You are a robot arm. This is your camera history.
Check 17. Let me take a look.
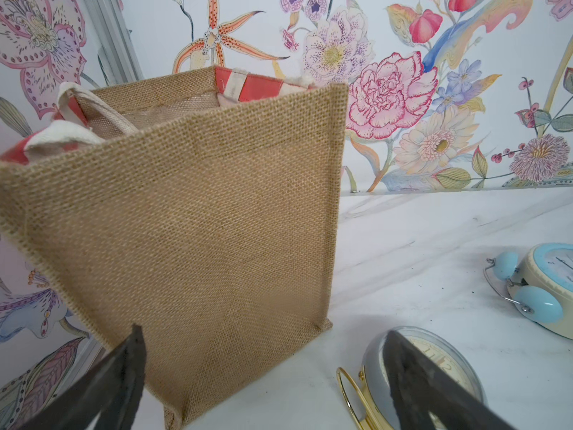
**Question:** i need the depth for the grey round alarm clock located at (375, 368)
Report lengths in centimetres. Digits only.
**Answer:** 20.5

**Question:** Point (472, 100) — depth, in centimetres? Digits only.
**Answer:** 42.8

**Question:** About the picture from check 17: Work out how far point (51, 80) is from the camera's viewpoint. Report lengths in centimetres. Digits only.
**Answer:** 28.5

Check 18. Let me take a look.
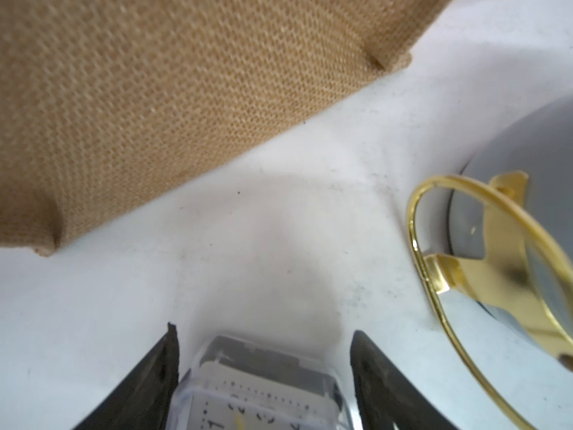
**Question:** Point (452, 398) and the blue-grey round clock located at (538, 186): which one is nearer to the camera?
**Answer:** blue-grey round clock located at (538, 186)

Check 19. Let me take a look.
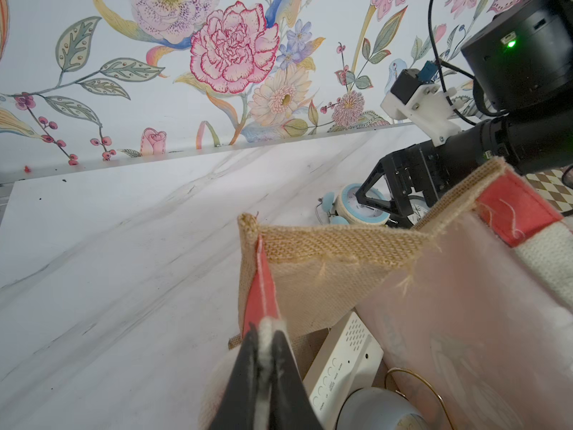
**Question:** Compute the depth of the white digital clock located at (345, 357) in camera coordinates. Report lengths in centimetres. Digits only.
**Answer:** 25.8

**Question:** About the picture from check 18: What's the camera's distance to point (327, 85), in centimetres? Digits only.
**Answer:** 9.7

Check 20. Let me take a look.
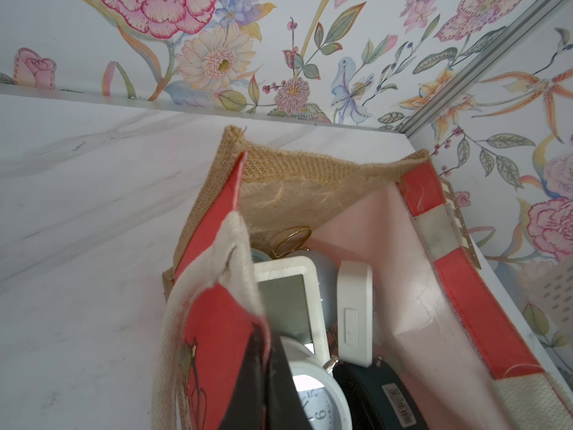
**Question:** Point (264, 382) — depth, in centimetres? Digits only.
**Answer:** 7.1

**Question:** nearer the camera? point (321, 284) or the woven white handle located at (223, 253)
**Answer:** woven white handle located at (223, 253)

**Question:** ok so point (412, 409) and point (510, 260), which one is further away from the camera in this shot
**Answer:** point (510, 260)

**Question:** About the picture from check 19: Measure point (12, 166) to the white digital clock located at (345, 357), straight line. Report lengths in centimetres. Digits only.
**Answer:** 57.3

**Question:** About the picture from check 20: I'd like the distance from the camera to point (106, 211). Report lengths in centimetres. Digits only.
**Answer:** 28.7

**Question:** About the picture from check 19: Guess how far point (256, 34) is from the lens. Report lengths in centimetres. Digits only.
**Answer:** 38.6

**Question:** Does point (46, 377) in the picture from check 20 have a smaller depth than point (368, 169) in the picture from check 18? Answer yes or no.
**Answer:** No

